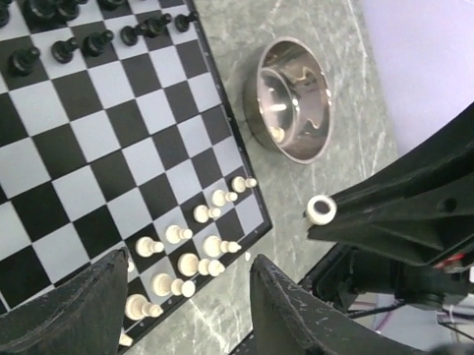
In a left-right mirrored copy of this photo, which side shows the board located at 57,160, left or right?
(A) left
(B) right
(B)
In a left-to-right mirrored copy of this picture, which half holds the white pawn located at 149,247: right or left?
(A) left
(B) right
(B)
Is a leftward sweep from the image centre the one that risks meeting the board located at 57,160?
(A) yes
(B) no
(A)
